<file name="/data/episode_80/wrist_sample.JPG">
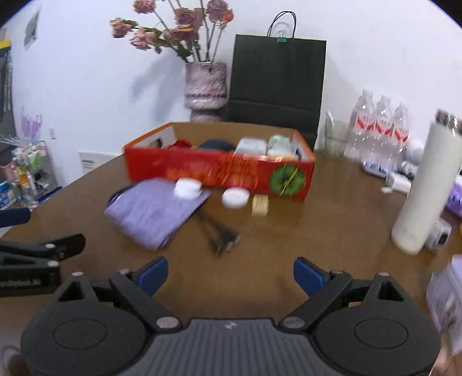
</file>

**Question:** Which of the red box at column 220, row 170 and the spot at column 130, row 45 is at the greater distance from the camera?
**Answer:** the spot at column 130, row 45

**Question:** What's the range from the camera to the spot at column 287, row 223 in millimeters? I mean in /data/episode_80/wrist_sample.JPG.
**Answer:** 287 millimeters

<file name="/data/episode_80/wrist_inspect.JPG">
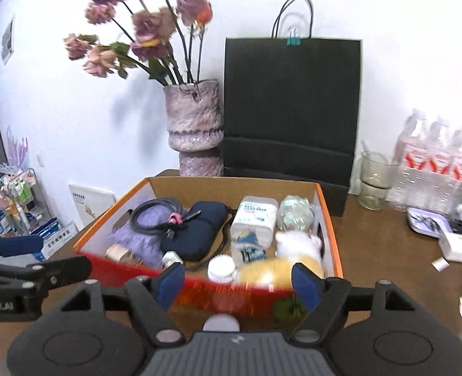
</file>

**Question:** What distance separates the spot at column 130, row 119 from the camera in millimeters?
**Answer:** 674 millimeters

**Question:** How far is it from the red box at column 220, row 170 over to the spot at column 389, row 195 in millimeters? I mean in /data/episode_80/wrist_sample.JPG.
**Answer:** 370 millimeters

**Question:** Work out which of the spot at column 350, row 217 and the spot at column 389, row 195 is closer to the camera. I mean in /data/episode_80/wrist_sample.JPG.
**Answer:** the spot at column 350, row 217

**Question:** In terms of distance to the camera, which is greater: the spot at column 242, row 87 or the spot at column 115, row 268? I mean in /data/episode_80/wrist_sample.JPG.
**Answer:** the spot at column 242, row 87

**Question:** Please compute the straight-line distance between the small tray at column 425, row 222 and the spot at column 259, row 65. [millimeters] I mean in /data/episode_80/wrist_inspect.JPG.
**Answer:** 435 millimeters

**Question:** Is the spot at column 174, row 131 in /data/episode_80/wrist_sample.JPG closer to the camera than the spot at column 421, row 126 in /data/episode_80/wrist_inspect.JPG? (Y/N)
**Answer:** N

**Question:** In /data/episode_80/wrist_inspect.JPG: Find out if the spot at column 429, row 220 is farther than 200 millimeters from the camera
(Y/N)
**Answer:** Y

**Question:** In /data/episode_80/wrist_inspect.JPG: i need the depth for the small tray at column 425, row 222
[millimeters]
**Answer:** 342 millimeters

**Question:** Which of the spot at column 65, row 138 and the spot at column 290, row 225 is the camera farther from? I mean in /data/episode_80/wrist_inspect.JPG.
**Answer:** the spot at column 65, row 138

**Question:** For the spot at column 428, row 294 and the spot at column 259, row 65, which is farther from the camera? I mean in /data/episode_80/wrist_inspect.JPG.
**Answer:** the spot at column 259, row 65

